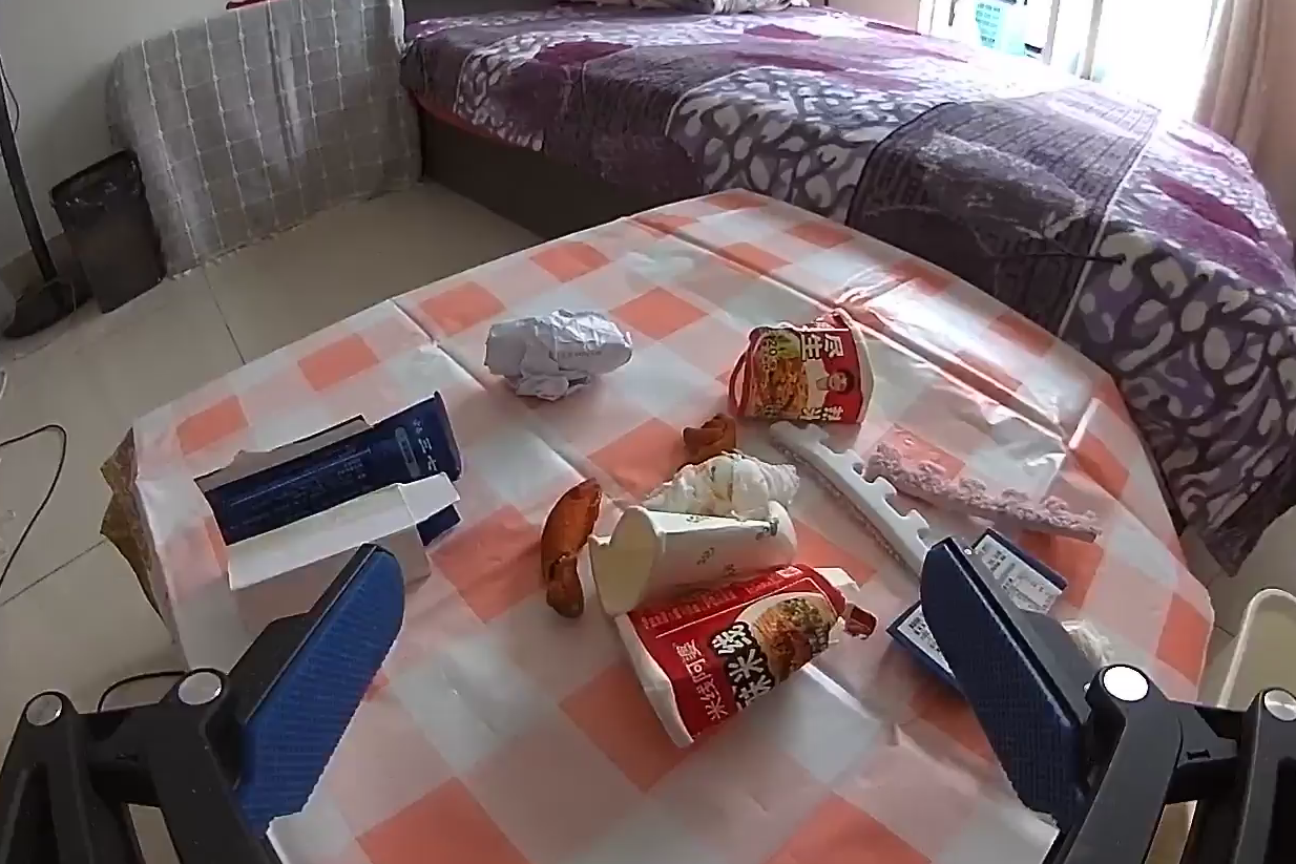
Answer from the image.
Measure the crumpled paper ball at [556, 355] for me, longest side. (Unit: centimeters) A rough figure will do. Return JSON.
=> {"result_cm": 9}
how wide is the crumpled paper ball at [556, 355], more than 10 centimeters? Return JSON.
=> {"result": false}
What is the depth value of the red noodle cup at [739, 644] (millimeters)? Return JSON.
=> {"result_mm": 235}
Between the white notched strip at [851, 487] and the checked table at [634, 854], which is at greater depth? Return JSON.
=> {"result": "white notched strip"}
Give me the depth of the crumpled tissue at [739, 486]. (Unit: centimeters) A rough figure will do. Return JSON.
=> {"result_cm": 33}
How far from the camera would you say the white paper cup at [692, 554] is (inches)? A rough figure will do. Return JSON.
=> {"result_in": 10}
